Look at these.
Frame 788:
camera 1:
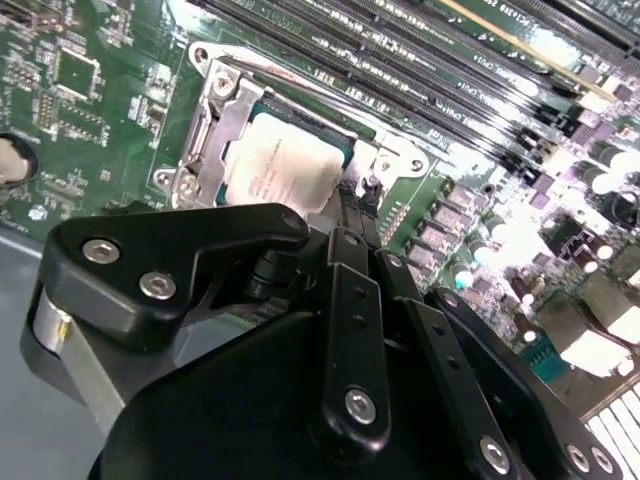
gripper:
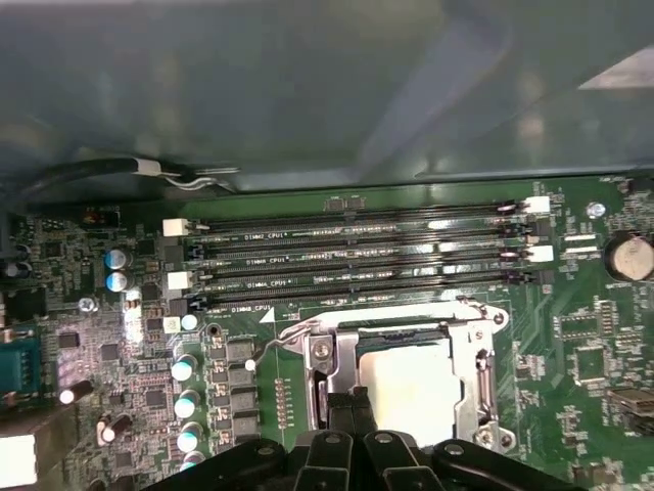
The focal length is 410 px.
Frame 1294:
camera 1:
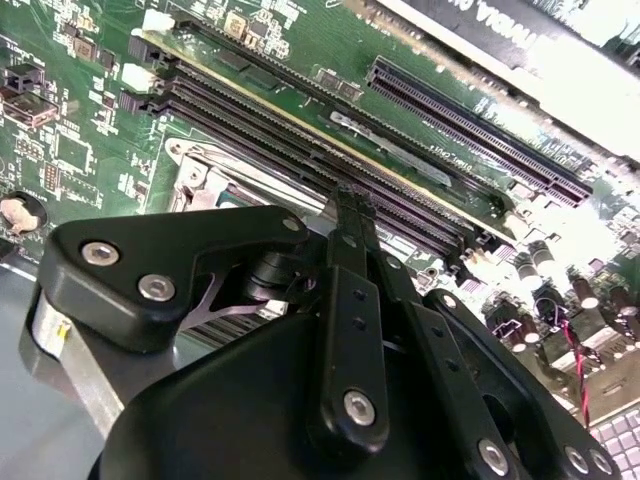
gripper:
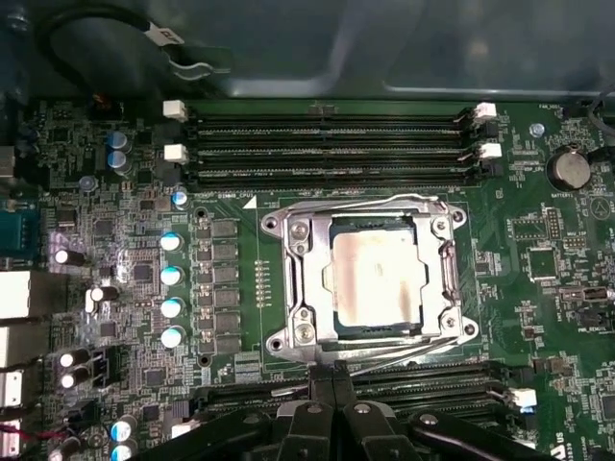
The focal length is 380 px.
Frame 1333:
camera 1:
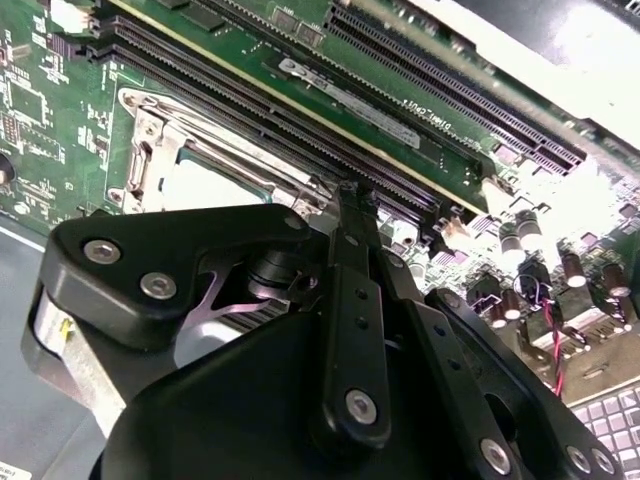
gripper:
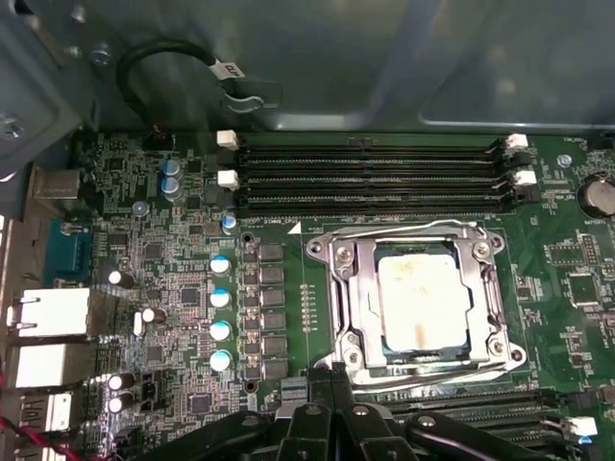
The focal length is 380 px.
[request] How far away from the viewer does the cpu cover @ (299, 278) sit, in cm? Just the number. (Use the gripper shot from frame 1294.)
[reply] 17.4
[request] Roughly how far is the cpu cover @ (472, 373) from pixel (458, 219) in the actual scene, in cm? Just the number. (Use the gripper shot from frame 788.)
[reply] 6.8
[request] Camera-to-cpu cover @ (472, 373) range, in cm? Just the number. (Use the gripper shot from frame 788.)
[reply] 17.6
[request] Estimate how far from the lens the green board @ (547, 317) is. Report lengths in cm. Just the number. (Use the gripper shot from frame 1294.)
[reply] 19.2
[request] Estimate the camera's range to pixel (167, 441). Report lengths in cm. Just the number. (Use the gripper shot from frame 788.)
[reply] 16.9
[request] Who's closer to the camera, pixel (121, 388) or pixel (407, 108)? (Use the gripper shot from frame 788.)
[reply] pixel (407, 108)
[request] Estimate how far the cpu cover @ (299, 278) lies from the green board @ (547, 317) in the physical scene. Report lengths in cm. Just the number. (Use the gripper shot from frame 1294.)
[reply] 12.9
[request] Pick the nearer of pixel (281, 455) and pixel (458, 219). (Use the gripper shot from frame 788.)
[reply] pixel (281, 455)
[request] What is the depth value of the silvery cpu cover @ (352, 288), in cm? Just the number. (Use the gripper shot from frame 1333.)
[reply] 17.6
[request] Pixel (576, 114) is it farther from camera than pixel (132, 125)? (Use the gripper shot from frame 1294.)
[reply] Yes.
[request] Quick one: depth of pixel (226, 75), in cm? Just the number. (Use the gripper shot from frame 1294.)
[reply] 17.4
